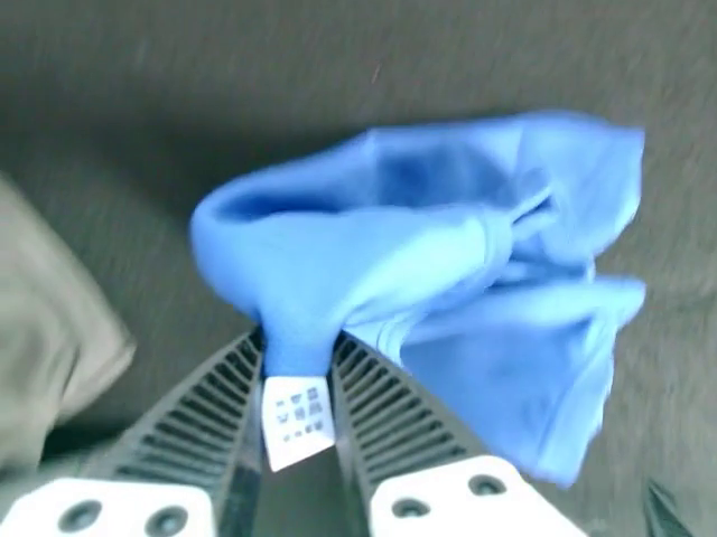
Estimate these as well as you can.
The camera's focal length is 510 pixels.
The vector from pixel (319,48) to the grey shirt at (45,337) has a length of 0.194 m.
Looking through the camera, the grey shirt at (45,337) is about 0.247 m away.
Measured in 3D, the distance from pixel (121,421) to pixel (690,283) is 0.293 m.
The distance from the camera to pixel (372,72) is 0.253 m.
The camera sees pixel (429,109) at a depth of 0.253 m.
Along the camera's viewing axis, pixel (690,283) is 0.260 m out.
The distance between the lens and pixel (121,421) is 0.251 m.
